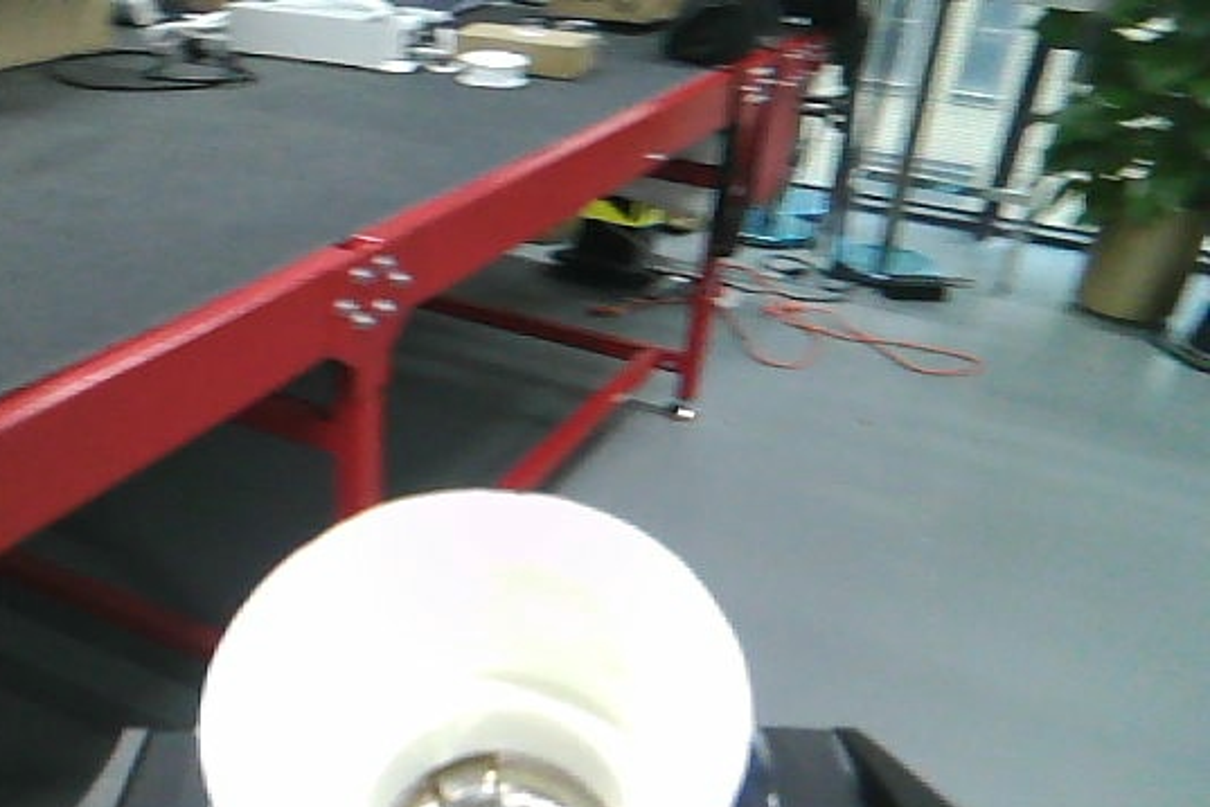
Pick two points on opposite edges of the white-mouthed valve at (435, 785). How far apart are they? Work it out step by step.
Real size ≈ 5.2 cm
Edge pixels: (203, 785), (773, 785)
Apparent size = 773 − 203 = 570 px
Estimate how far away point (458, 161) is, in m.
1.422
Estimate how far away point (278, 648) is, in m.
0.112
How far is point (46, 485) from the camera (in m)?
0.879
